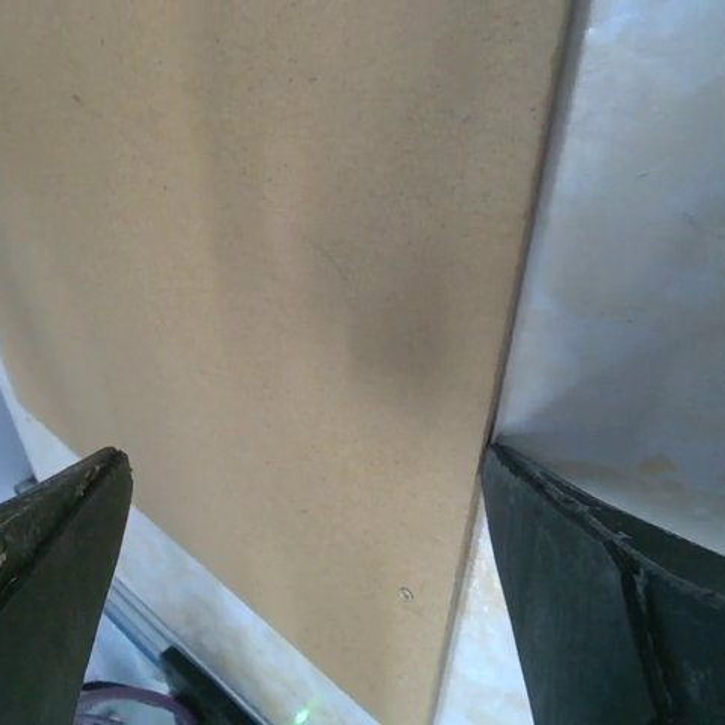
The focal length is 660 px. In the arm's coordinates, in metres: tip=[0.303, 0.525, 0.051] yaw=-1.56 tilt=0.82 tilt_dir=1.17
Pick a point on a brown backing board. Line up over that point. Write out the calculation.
Brown backing board: pixel (240, 169)
Going straight down, the gripper lands at: (382, 406)
Gap right in the picture ≈ -0.046 m
Gap up in the picture ≈ 0.051 m
Picture right, in the arm's axes = (cos(yaw), sin(yaw)) = (cos(-1.56), sin(-1.56)) = (0.011, -1.000)
Picture up, in the arm's axes = (-sin(yaw), cos(yaw)) = (1.000, 0.011)
Move = gap right × picture right + gap up × picture up = -0.046 × (0.011, -1.000) + 0.051 × (1.000, 0.011) = (0.050, 0.047) m
New position = tip + move = (0.303, 0.525) + (0.050, 0.047) = (0.353, 0.572) m
Length of the move = √(0.050² + 0.047²) = 0.069 m
Lined up before the move (within 0.02 m)? 0.069 ≥ 0.02, so no
